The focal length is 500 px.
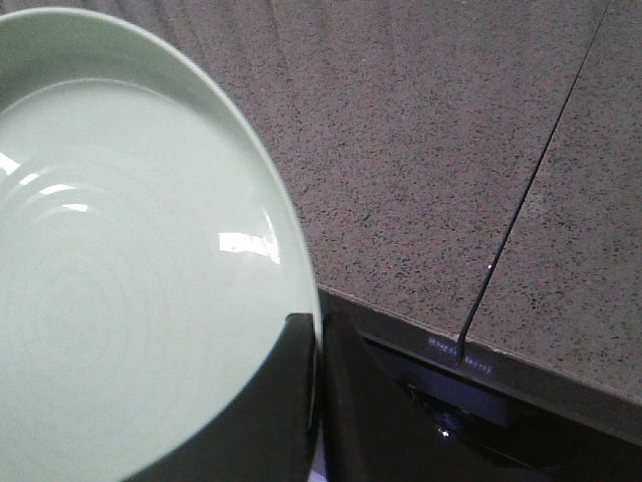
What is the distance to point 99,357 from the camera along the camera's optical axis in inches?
5.91

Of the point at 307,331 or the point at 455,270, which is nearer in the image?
the point at 307,331

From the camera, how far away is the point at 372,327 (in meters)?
0.32

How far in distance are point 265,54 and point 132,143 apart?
0.46 m

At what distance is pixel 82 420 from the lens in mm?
149

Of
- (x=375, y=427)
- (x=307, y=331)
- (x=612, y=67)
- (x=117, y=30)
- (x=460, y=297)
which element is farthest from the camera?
(x=612, y=67)

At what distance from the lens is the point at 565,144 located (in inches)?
14.10

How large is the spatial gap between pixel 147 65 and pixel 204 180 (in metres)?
0.04

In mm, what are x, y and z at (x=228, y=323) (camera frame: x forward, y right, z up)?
(141, -27, -28)

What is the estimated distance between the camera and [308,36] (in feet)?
1.94

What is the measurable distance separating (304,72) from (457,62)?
15.8 cm

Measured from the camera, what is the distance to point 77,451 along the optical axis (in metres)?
0.15

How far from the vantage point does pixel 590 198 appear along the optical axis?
0.32 m

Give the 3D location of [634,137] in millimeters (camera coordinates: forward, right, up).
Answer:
(346, 218, 61)

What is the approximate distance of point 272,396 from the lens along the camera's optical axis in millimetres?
79

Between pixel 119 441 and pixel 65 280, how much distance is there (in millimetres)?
51

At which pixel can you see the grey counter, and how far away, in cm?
(421,151), 38.6 cm

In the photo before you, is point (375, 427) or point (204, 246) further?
point (204, 246)
